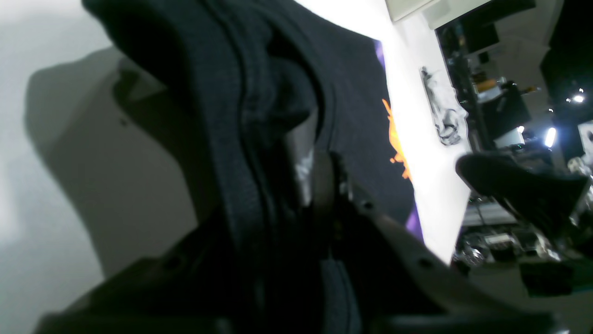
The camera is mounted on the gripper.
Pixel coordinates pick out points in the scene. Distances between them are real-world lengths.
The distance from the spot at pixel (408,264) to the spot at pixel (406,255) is 0.003 m.
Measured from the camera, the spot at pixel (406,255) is 0.061 m away.
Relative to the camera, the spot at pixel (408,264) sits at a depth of 0.058 m.
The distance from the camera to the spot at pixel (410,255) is 0.061 m.
